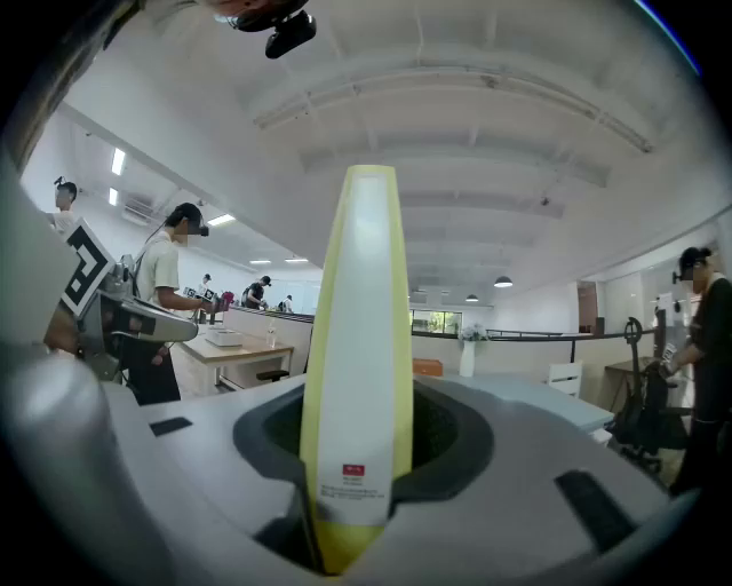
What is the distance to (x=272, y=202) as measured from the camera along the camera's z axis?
244.1 cm

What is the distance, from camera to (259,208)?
2258mm

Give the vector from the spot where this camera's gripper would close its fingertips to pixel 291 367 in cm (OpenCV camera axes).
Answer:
(-67.1, 65.5, 130.5)

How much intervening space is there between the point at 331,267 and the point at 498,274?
710.7 centimetres

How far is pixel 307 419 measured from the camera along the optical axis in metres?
0.07

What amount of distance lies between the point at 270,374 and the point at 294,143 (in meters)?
3.24

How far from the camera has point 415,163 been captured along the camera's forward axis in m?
2.49

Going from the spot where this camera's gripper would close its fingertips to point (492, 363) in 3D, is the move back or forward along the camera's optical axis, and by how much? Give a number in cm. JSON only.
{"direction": "forward", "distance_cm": 91.6}

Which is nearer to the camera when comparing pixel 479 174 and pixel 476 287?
pixel 479 174

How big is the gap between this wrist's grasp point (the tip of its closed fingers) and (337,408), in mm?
39

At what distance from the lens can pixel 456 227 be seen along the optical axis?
400.0 cm

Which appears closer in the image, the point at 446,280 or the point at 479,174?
the point at 479,174

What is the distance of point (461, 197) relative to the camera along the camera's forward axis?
126.09 inches

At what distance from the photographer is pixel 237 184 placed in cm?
180.5

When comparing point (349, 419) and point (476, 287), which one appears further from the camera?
point (476, 287)

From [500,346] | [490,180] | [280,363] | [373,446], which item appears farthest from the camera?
[490,180]

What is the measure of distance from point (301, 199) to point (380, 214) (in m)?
3.58

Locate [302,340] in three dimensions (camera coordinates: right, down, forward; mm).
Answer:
(-553, 442, 1419)

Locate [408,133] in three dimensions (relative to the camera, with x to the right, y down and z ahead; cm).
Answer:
(62.8, -230.1, 198.9)

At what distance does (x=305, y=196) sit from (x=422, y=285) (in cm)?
537.3

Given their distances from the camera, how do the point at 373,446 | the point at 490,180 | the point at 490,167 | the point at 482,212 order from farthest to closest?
the point at 482,212 > the point at 490,180 > the point at 490,167 > the point at 373,446

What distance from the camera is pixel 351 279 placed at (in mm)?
95

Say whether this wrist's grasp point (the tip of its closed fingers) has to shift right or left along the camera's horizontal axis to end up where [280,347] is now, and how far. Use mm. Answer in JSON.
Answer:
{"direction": "left", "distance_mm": 721}

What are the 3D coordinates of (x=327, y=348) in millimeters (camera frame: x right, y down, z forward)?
(-18, 28, 78)

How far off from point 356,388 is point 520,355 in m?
1.52

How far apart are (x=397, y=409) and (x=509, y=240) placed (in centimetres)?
566.3

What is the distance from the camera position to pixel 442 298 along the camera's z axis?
6.53m
